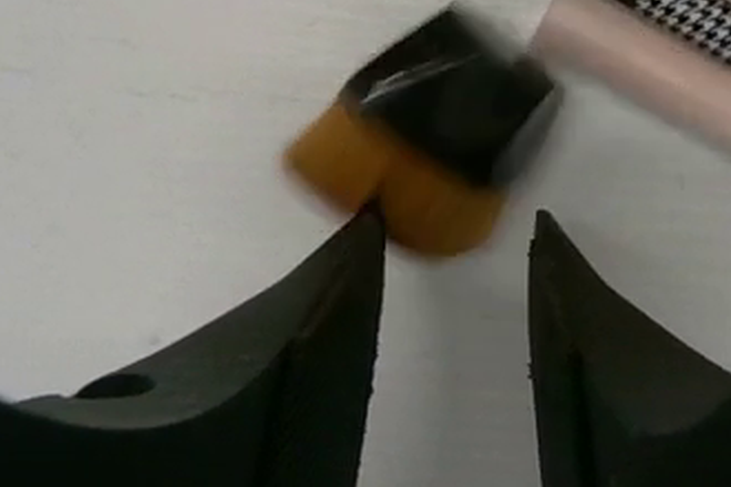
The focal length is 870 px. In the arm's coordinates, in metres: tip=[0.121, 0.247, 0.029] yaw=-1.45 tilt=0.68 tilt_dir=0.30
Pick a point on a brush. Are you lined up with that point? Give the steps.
Brush: at (428, 127)
Where the gripper would land if lowered vertically: (455, 233)
Error right in the picture ≈ -0.004 m
Error up in the picture ≈ 0.019 m
Picture right, in the arm's axes = (cos(yaw), sin(yaw)) = (cos(-1.45), sin(-1.45)) = (0.121, -0.993)
Picture up, in the arm's axes = (-sin(yaw), cos(yaw)) = (0.993, 0.121)
Move = error right * picture right + error up * picture up = -0.004 * (0.121, -0.993) + 0.019 * (0.993, 0.121) = (0.018, 0.006) m
Target = tip + move = (0.121, 0.247) + (0.018, 0.006) = (0.139, 0.253) m
Length of the move = sqrt(0.018^2 + 0.006^2) = 0.019 m
Lined up (within 0.02 m)? 0.019 < 0.02, so yes
